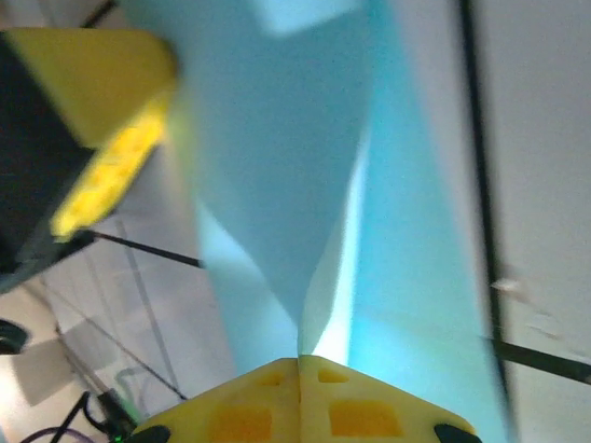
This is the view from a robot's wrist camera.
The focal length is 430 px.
Not the pixel distance, the real one: how far is the spot at pixel (537, 395) from the spot at pixel (334, 355)? Round it. -> around 2 in
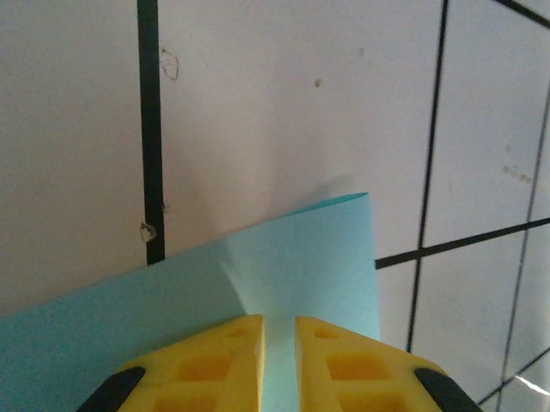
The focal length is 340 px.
Not the pixel distance, the real one: how far is the spot at pixel (110, 334) from the spot at pixel (200, 81)? Round it. -> around 2 in
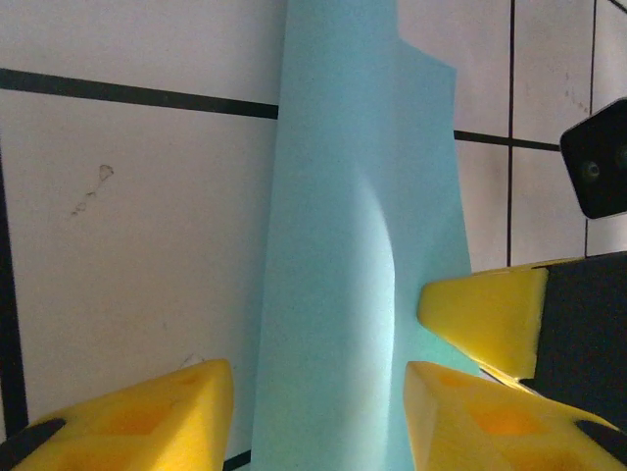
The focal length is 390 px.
Not the pixel distance, the real one: how far is the spot at pixel (408, 244) from the spot at pixel (38, 416)? Round it. -> around 4 in
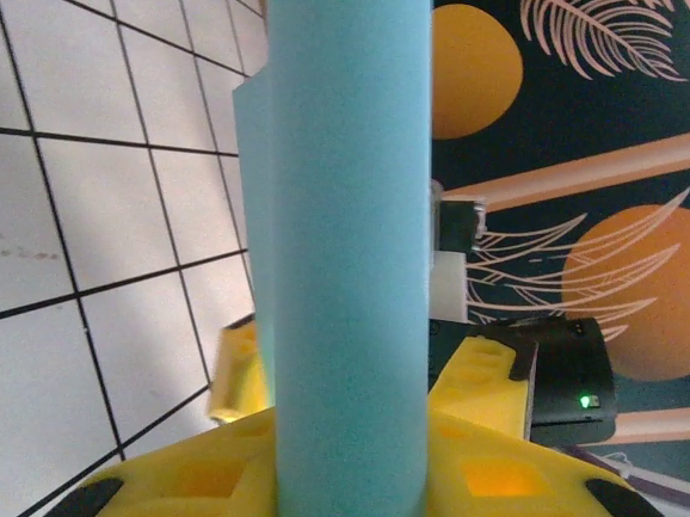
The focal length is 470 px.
Not the pixel distance, the real one: how far is the spot at pixel (663, 190) from the spot at pixel (482, 417)? Round it. -> around 23 in
